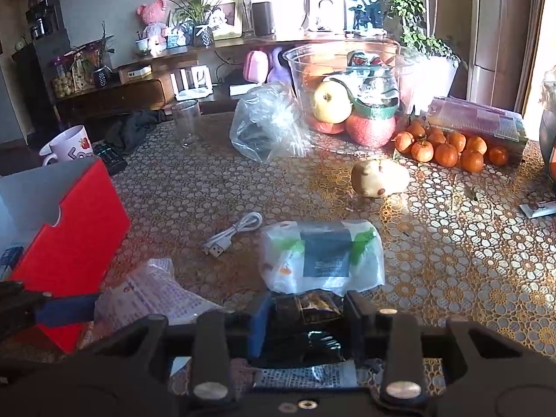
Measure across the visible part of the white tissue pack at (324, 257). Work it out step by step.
True span ≈ 11.2 cm
Opposite edges: (259, 259), (383, 257)
Span in the image = √((383 - 259)² + (259 - 257)²) = 124 px
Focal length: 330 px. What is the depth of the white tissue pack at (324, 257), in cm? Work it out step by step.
Distance from the camera = focal length · true span / span in the image = 330 · 11.2 / 124 = 29.8 cm
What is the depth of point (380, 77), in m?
0.46
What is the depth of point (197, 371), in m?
0.06
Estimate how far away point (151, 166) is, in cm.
53.4
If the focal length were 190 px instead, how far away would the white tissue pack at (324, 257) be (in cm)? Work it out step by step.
Distance from the camera = focal length · true span / span in the image = 190 · 11.2 / 124 = 17.2 cm
